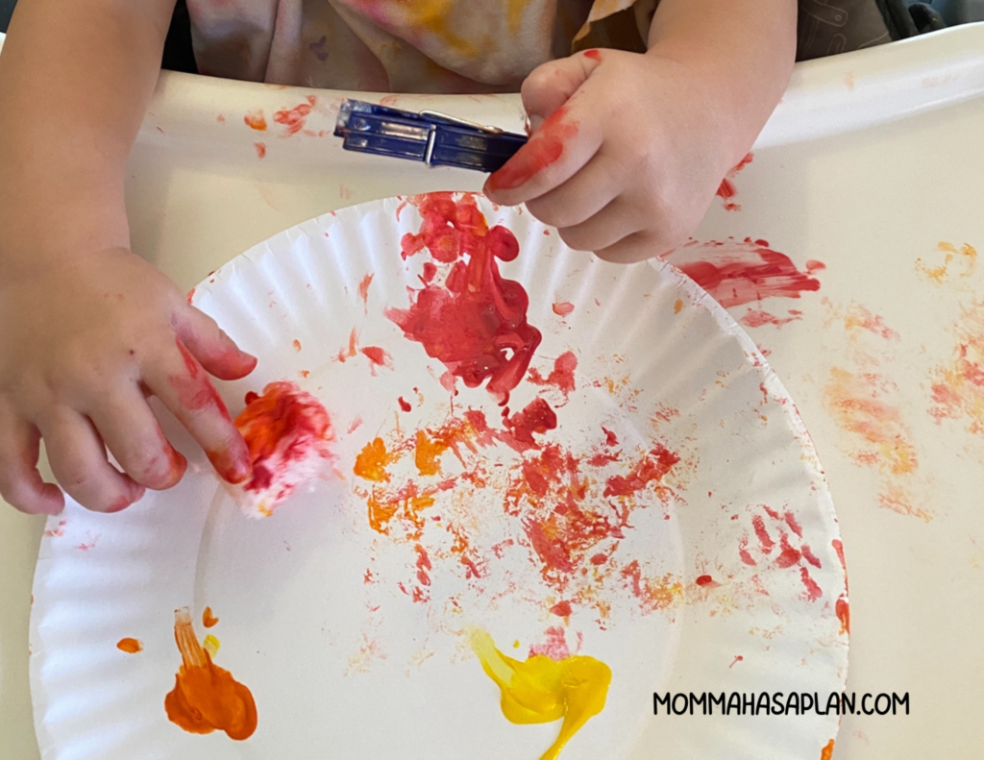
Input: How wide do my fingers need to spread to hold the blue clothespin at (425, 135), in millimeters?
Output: 13 mm
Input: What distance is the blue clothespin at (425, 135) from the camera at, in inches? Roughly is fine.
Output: 10 in
